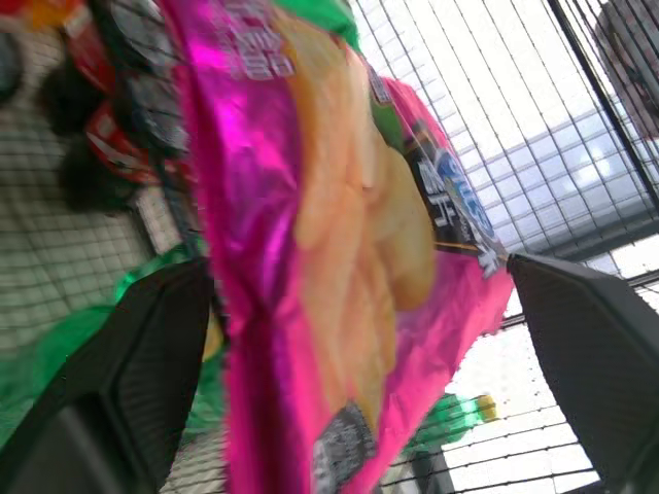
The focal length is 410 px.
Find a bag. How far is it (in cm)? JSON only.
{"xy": [280, 133], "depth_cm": 8.3}
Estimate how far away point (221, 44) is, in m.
0.083
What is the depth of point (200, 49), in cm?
7.9
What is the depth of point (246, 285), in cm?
7.4
